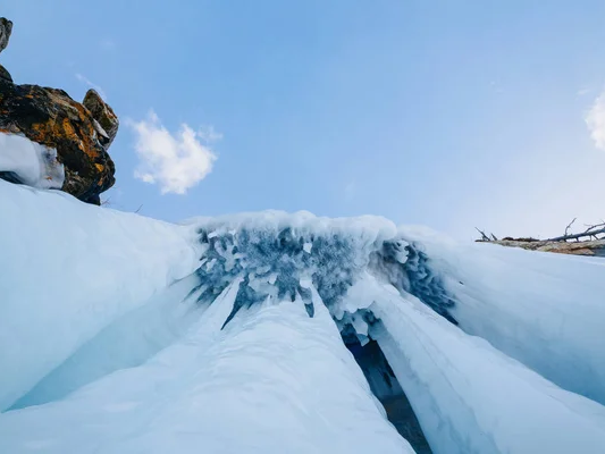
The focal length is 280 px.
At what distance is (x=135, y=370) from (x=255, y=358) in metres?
0.65

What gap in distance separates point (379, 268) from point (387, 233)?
1.73 feet

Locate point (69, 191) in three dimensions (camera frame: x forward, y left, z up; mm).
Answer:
(3749, 3165, 481)

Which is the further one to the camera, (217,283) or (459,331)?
(217,283)

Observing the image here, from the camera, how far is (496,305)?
2.39 meters

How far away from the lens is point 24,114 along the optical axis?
3.37 m

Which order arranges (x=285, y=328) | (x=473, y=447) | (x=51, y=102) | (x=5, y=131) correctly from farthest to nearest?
1. (x=51, y=102)
2. (x=5, y=131)
3. (x=285, y=328)
4. (x=473, y=447)

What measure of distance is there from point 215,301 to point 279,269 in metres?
0.80

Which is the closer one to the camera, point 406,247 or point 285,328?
point 285,328

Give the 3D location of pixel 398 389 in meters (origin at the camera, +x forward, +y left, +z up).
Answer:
(3.20, -1.09, -1.85)

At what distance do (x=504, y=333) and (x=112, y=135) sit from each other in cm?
675

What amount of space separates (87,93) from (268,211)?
15.0ft

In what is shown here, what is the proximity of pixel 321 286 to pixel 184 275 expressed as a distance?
1.57 meters

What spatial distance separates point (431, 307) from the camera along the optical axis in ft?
10.6

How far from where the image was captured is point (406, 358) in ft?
7.38

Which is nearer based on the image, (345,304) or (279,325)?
(279,325)

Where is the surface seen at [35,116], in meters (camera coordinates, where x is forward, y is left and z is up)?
(3.44, 3.34, 1.38)

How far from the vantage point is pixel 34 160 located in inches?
96.1

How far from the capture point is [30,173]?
2.33 m

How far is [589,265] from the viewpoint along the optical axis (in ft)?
6.17

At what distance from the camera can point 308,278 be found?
325 cm

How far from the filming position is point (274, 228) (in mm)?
3108

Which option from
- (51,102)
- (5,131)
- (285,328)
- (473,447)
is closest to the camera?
(473,447)
